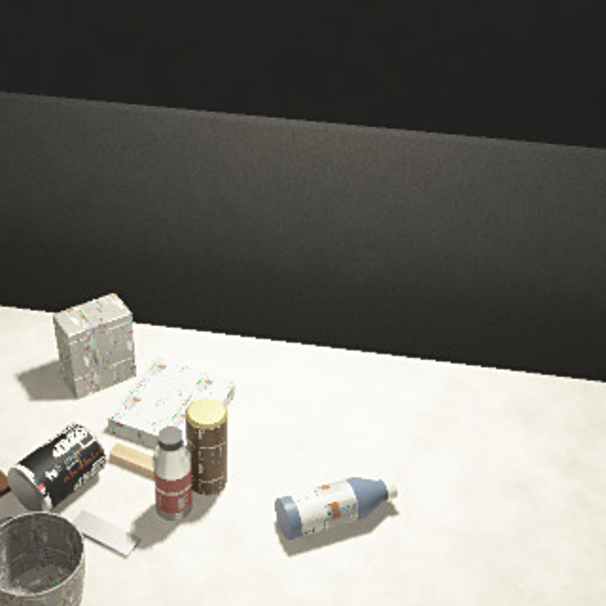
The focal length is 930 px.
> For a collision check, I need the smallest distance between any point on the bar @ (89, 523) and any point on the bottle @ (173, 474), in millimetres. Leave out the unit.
43
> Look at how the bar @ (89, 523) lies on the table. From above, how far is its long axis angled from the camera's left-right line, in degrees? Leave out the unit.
26
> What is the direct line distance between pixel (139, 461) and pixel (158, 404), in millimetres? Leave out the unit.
99
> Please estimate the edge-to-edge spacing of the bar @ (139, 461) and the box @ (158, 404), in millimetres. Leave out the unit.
26
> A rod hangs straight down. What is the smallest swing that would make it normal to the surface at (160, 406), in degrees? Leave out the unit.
0
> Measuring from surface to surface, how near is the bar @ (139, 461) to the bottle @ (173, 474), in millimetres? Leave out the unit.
26
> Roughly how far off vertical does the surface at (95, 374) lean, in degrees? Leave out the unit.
0
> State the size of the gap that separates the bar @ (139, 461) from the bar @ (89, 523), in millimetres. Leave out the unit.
90
